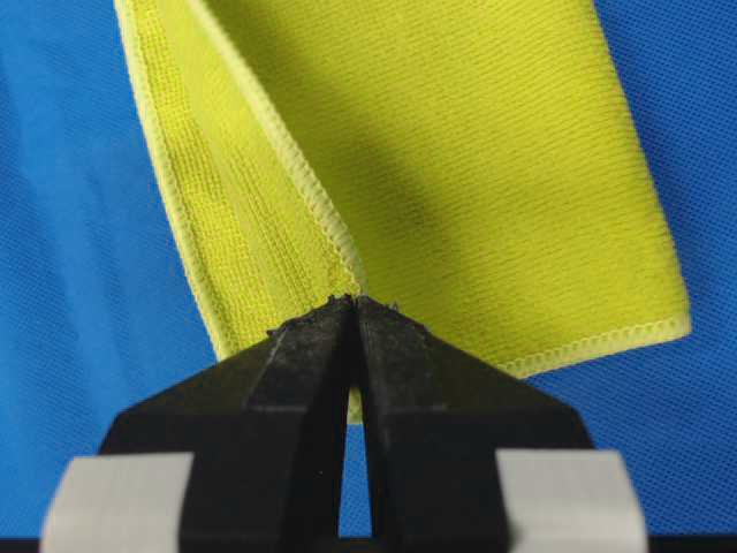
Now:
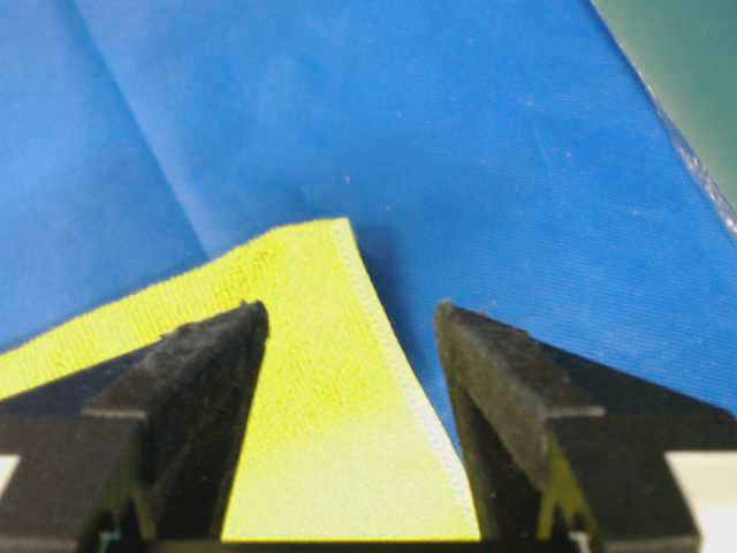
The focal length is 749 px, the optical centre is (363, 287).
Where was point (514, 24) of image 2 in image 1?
out of view
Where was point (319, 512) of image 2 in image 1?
out of view
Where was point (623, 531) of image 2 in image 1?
on the gripper
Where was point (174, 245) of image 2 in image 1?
out of view
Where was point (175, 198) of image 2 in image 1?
out of view
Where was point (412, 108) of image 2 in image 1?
out of view
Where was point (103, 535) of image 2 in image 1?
on the gripper
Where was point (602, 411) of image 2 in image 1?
on the gripper
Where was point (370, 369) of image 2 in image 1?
out of view
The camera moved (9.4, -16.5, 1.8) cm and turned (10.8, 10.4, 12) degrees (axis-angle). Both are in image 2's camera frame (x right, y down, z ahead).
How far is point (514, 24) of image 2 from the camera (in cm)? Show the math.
Same point in image 1: out of view, so can't triangulate
Estimated depth ≈ 29.4 cm
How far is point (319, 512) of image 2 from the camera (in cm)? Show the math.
Same point in image 1: out of view, so can't triangulate
Estimated depth ≈ 24.0 cm
